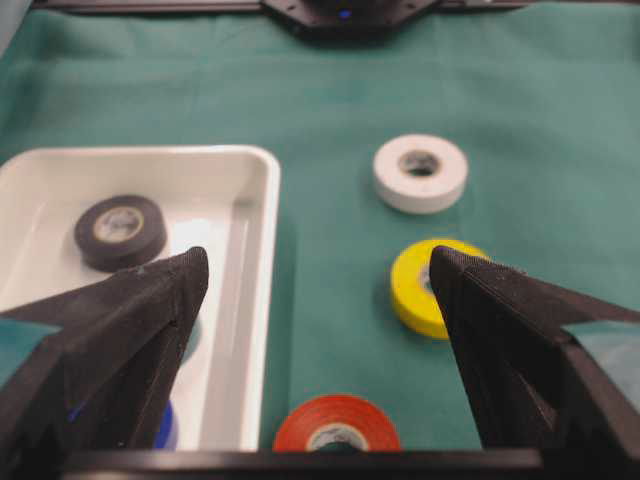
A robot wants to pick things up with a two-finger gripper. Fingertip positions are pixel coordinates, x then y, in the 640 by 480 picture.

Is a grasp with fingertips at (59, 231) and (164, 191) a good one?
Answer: No

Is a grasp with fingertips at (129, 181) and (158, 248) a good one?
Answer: No

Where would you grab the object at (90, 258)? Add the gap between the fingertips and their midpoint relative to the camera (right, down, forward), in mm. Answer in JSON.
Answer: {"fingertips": [[67, 257], [177, 218]], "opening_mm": 88, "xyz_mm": [-147, 2, 497]}

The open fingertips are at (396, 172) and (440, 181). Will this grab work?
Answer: No

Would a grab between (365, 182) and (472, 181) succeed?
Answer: Yes

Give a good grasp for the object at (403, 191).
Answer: [[365, 170], [472, 183]]

